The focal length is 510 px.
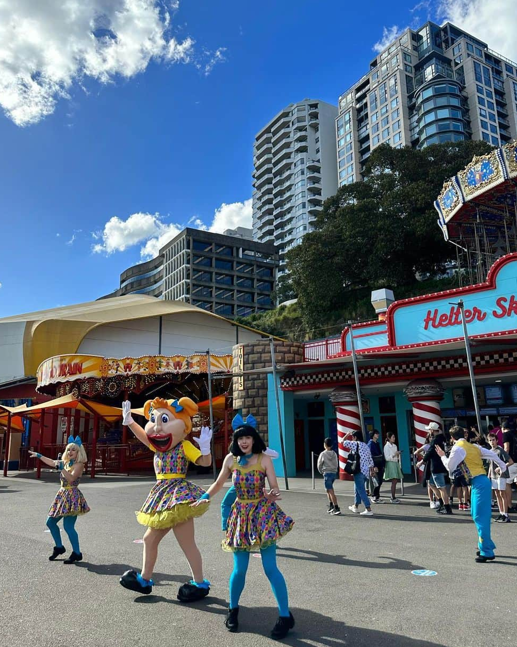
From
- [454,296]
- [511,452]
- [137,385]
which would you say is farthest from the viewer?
[137,385]

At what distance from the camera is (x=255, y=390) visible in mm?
19985

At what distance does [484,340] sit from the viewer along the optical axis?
13340 mm

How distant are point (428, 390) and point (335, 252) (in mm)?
22451

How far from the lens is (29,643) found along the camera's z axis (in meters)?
4.09

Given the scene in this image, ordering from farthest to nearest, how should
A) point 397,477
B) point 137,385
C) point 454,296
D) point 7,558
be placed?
point 137,385 > point 454,296 > point 397,477 > point 7,558

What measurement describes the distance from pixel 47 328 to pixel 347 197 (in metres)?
24.3

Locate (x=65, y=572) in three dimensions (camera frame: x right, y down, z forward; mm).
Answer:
(-2339, 3021, 6281)

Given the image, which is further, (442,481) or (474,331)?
(474,331)

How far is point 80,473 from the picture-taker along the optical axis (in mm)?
7080

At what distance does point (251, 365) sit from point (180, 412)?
13954 millimetres

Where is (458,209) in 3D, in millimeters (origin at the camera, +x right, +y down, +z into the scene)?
(8706, -4979, 22070)

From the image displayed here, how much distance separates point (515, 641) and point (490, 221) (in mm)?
23406

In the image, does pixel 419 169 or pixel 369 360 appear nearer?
pixel 369 360

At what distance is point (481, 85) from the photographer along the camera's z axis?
7536 centimetres

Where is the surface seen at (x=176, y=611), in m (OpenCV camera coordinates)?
(-0.76, 2.67, 4.79)

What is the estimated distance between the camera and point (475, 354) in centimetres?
1516

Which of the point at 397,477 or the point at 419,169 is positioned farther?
the point at 419,169

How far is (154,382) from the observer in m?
26.9

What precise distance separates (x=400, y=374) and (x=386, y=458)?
156 inches

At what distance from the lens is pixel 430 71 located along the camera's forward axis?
77.2 metres

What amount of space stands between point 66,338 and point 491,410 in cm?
2716

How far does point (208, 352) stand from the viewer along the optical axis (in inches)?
717
